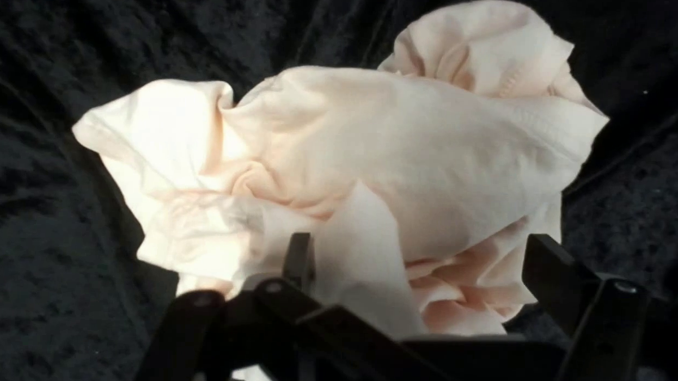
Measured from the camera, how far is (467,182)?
167 mm

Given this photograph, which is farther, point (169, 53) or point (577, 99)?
point (169, 53)

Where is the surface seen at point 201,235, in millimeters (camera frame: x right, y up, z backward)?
(-64, -21, -187)

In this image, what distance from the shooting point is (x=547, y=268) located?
141 mm

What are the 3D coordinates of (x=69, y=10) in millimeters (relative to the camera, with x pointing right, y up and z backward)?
(-139, 94, -209)

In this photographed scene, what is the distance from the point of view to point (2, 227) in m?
0.236

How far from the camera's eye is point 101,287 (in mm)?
247

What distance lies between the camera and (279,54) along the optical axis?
21.4cm

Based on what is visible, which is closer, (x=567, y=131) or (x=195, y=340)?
(x=195, y=340)

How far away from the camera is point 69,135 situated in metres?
0.223

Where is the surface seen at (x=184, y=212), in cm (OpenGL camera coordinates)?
(-7.3, -1.0, -18.9)

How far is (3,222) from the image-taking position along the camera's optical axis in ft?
0.771

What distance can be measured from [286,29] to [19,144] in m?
0.161

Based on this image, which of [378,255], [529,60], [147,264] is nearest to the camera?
[378,255]

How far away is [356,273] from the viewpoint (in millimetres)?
155

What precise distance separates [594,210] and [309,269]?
183 mm

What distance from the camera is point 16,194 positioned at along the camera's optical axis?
0.756 ft

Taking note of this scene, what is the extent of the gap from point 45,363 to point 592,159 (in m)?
0.360

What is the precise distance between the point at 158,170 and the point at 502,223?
0.160 metres

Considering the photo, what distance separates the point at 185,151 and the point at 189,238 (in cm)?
4.2

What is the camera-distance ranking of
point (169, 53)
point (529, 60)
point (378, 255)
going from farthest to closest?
point (169, 53), point (529, 60), point (378, 255)

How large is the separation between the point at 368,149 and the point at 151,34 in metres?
0.134

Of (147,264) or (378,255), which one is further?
(147,264)
